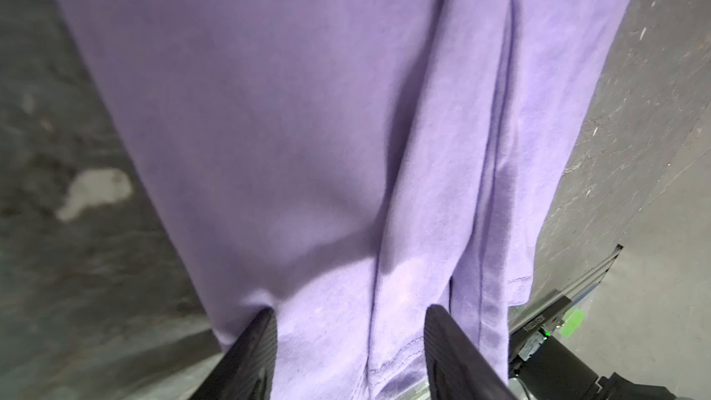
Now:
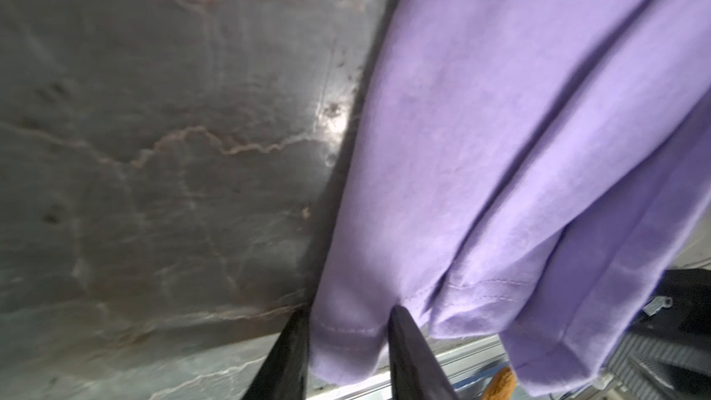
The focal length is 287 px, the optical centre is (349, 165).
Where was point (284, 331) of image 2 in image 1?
on the gripper
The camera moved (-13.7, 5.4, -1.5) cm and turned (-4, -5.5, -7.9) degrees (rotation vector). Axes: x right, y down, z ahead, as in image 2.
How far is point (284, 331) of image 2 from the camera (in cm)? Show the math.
In image 1: it moves with the camera, so can't triangulate
Estimated depth ≈ 8.1 cm
